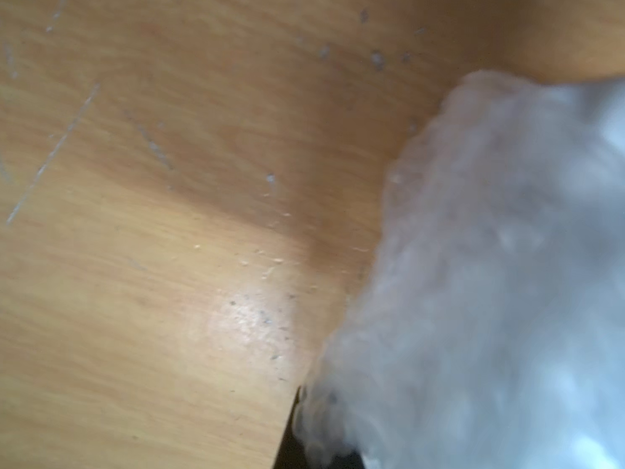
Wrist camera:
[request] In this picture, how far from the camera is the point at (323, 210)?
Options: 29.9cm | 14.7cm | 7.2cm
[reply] 14.7cm
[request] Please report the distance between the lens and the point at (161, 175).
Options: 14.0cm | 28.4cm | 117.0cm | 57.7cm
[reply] 14.0cm
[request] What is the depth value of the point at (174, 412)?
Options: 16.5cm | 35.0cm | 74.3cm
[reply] 16.5cm
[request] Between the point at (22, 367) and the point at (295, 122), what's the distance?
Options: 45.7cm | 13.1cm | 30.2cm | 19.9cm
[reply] 19.9cm
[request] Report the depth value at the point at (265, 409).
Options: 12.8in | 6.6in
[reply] 6.6in
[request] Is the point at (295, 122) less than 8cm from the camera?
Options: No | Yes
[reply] No
